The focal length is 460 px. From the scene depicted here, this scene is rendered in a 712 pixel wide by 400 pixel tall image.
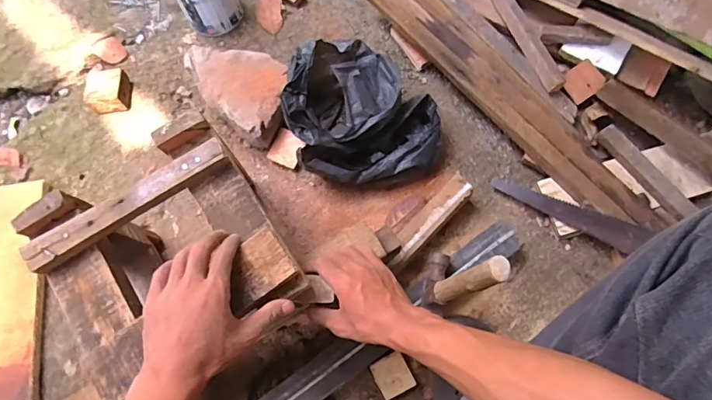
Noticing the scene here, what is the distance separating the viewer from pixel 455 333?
0.422 meters

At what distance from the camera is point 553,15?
0.808m

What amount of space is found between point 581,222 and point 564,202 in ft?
0.137

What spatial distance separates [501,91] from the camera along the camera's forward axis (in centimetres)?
76.8

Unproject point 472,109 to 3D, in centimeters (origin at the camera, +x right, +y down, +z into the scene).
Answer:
(20.7, -16.1, 81.7)

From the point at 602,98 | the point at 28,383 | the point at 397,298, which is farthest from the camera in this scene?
the point at 602,98

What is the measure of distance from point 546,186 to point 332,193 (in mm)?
353

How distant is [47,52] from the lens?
35.59 inches

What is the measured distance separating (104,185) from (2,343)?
283 millimetres

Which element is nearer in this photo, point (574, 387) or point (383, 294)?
point (574, 387)

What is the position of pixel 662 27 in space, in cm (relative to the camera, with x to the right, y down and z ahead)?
(49.2, -27.7, 74.2)

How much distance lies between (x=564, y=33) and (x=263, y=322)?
2.332ft

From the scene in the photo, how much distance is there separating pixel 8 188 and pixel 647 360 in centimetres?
92.9

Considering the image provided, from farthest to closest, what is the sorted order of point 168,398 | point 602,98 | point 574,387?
point 602,98, point 168,398, point 574,387

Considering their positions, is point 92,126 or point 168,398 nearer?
point 168,398

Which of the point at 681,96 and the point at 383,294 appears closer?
the point at 383,294

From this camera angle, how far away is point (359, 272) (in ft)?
1.683

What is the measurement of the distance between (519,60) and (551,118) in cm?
12.5

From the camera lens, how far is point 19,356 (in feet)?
2.265

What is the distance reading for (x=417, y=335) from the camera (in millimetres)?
449

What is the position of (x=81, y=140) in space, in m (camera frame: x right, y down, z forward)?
(-0.494, -0.107, 0.822)

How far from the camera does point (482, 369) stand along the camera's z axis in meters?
0.368

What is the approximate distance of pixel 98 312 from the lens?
48.9 centimetres
